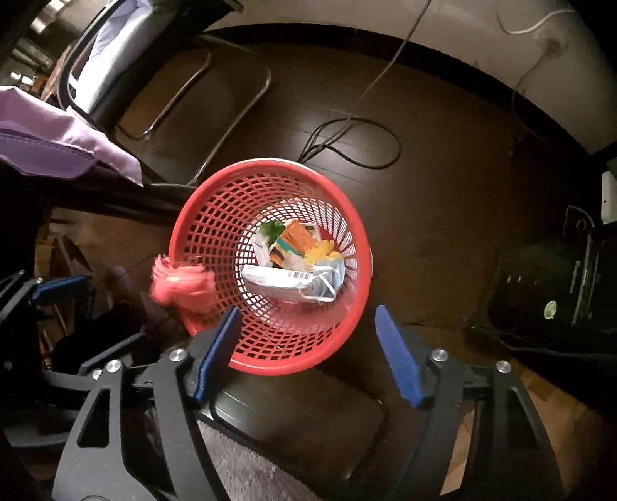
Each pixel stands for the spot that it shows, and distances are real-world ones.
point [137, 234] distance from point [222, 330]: 0.97 m
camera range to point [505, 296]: 0.43 m
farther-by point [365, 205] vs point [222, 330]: 0.52 m
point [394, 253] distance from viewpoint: 0.59 m
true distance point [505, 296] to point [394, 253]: 0.33 m
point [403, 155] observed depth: 0.60 m
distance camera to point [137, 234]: 0.79 m
